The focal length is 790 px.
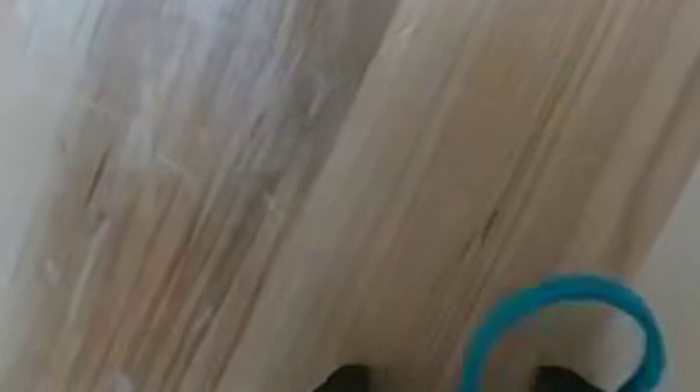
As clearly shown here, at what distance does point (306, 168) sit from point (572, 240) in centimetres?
3.3

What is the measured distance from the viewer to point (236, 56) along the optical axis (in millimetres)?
94

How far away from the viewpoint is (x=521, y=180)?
93mm

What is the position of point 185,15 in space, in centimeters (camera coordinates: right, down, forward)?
(-1.9, -2.1, 9.3)

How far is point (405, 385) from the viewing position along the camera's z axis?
3.88 inches

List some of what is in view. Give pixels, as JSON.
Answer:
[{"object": "blue band", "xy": [584, 289]}]

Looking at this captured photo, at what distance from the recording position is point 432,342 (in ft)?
0.32

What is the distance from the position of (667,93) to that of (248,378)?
0.06 m

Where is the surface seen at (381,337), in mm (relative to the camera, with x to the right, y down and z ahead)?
(4, 18, 98)

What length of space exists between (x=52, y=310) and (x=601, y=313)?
0.227ft

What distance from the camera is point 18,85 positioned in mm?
96

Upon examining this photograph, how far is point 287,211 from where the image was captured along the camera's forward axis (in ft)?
0.32

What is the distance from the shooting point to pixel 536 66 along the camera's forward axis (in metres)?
0.09

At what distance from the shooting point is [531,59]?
9.1cm
